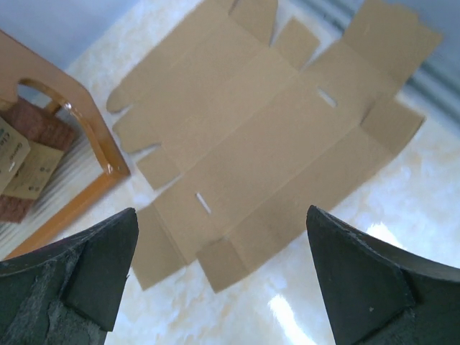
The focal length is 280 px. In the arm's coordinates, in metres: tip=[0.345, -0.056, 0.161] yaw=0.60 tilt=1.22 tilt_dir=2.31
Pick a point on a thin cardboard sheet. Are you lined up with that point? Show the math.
Thin cardboard sheet: at (266, 138)
Spot straight below the gripper: (279, 239)
Offset right in the picture ≈ -0.007 m
Offset up in the picture ≈ 0.109 m
Picture right, in the arm's axes = (cos(yaw), sin(yaw)) = (cos(0.60), sin(0.60)) = (0.825, 0.565)
Picture up, in the arm's axes = (-sin(yaw), cos(yaw)) = (-0.565, 0.825)
Move = offset right * picture right + offset up * picture up = -0.007 * (0.825, 0.565) + 0.109 * (-0.565, 0.825) = (-0.067, 0.086) m
New position = tip + move = (0.345, -0.056) + (-0.067, 0.086) = (0.278, 0.030) m
Length of the move = sqrt((-0.067)^2 + 0.086^2) = 0.109 m
Lined up (within 0.02 m)? 0.109 >= 0.02, so no
